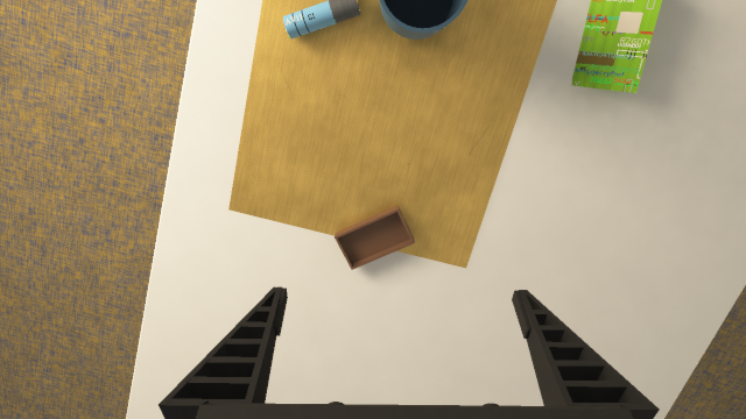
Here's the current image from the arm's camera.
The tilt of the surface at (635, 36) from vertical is 63 degrees.
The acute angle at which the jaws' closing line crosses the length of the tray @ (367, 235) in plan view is 26 degrees.
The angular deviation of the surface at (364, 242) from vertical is 90 degrees.
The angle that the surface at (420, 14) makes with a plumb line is 90 degrees.
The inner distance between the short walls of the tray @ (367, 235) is 0.071m.
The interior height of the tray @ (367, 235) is 0.011m.
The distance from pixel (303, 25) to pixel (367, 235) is 0.221m.
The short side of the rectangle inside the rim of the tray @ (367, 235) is 0.037m.
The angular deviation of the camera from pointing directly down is 17 degrees.
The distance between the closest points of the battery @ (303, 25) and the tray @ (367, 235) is 0.190m.
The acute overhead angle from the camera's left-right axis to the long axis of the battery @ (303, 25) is 18 degrees.
